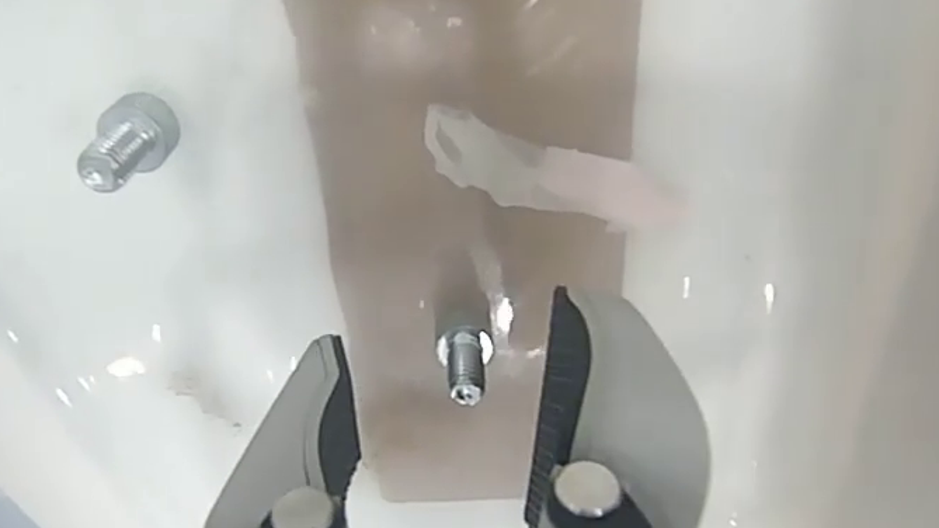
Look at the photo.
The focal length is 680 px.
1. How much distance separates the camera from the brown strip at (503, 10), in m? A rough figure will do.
About 0.11 m from the camera.
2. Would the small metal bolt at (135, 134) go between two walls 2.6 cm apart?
yes
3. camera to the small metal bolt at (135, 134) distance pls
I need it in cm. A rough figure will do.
About 12 cm.
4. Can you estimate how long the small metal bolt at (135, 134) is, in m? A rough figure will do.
That's around 0.02 m.
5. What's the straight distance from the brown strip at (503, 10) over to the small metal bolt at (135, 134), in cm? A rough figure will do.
Close to 7 cm.
